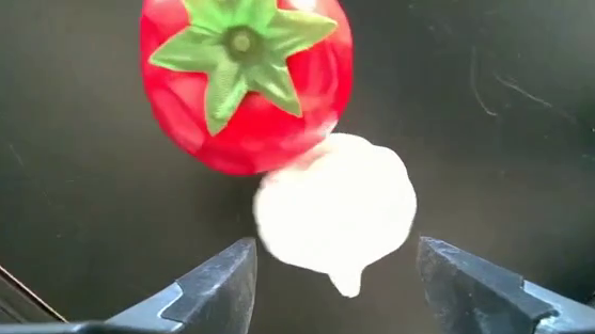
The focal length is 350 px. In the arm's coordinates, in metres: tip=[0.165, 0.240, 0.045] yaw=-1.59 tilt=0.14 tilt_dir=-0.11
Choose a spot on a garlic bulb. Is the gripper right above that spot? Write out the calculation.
Garlic bulb: at (334, 208)
Spot straight below the gripper: (341, 243)
Error right in the image: about -0.002 m
Error up in the image: about 0.012 m
Image right, in the arm's axes = (cos(yaw), sin(yaw)) = (cos(-1.59), sin(-1.59)) = (-0.019, -1.000)
Image up, in the arm's axes = (-sin(yaw), cos(yaw)) = (1.000, -0.019)
Move = error right * image right + error up * image up = -0.002 * (-0.019, -1.000) + 0.012 * (1.000, -0.019) = (0.012, 0.002) m
New position = tip + move = (0.165, 0.240) + (0.012, 0.002) = (0.177, 0.242) m
Distance to move = sqrt(0.012^2 + 0.002^2) = 0.012 m
Lined up (within 0.02 m)? 0.012 < 0.02, so yes
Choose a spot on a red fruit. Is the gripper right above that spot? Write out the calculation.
Red fruit: at (243, 79)
Spot straight below the gripper: (341, 243)
Error right in the image: about -0.029 m
Error up in the image: about 0.050 m
Image right, in the arm's axes = (cos(yaw), sin(yaw)) = (cos(-1.59), sin(-1.59)) = (-0.019, -1.000)
Image up, in the arm's axes = (-sin(yaw), cos(yaw)) = (1.000, -0.019)
Move = error right * image right + error up * image up = -0.029 * (-0.019, -1.000) + 0.050 * (1.000, -0.019) = (0.051, 0.028) m
New position = tip + move = (0.165, 0.240) + (0.051, 0.028) = (0.216, 0.268) m
Distance to move = sqrt(0.051^2 + 0.028^2) = 0.058 m
Lined up (within 0.02 m)? 0.058 >= 0.02, so no
